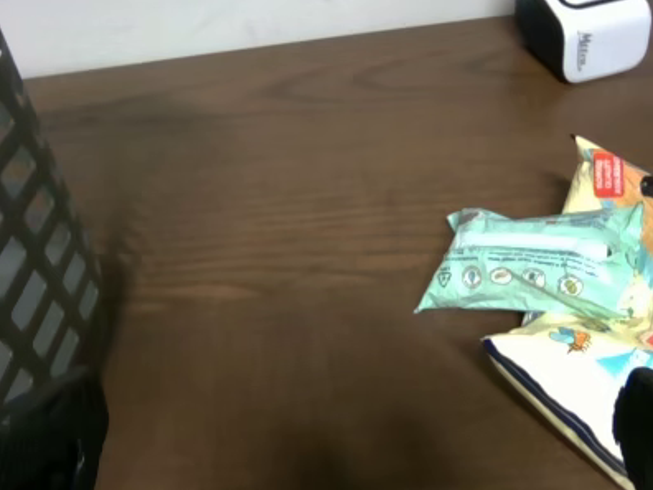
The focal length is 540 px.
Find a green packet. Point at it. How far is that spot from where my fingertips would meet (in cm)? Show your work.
Where the fingertips would meet: pixel (351, 398), depth ≈ 9.5 cm
Green packet: pixel (553, 264), depth ≈ 28.5 cm
Ahead = object depth - fingertip depth = 28.5 - 9.5 = 19.0 cm
Right of the fingertips ≈ 10.5 cm
Down from the fingertips ≈ -0.4 cm
Straight-line distance = √(ahead² + right² + down²) = √(19.0² + 10.5² + (-0.4)²) = 21.7 cm
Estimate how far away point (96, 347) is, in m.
0.308
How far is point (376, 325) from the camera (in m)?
0.325
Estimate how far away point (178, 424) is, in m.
0.290
